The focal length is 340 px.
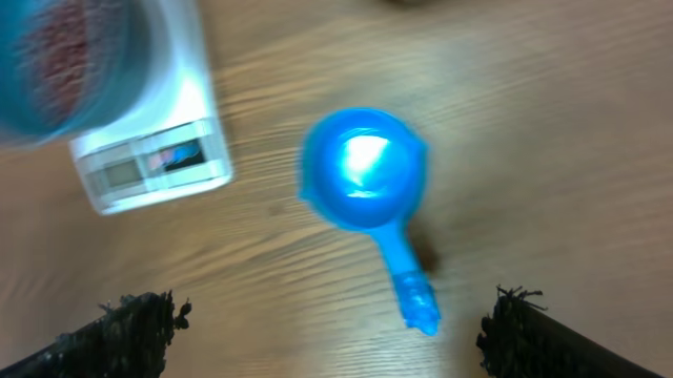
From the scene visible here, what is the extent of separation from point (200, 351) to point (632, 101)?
0.435 meters

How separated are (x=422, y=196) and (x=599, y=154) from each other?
0.128m

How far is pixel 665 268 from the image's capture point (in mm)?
239

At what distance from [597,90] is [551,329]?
23.9 centimetres

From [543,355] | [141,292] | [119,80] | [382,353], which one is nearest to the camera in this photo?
[543,355]

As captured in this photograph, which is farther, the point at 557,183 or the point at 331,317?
the point at 331,317

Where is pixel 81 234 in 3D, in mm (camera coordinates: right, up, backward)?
(-284, -53, -381)

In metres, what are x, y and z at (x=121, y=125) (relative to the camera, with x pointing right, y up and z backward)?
(-0.197, 0.057, -0.314)

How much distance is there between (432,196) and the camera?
0.276 meters

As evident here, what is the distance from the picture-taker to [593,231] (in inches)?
9.77

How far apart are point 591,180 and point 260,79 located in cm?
27.4

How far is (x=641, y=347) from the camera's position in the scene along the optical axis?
24.9 centimetres

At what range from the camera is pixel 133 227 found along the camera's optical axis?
0.360 meters

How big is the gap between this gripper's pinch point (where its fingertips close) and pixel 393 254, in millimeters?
154

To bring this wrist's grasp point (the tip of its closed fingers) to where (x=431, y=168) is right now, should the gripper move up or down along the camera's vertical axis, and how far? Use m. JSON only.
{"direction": "up", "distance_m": 0.050}

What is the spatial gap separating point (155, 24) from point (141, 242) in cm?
21.6

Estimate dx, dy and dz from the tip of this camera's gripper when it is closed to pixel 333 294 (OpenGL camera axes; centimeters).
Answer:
(0.0, -6.2, -21.4)

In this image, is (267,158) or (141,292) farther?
(141,292)

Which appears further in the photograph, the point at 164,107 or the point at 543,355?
the point at 164,107

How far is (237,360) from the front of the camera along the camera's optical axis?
0.345 meters

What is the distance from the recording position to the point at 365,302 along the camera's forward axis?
302 mm

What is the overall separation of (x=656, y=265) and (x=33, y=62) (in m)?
0.524

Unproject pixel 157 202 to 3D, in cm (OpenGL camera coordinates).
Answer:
(-18.1, -1.5, -34.7)

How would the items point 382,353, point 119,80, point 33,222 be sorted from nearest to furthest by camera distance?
point 119,80
point 382,353
point 33,222

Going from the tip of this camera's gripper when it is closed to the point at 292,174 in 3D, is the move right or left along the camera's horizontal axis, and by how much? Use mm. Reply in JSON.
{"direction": "left", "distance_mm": 36}

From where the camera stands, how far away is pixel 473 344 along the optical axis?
280mm

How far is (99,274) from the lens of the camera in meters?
0.381
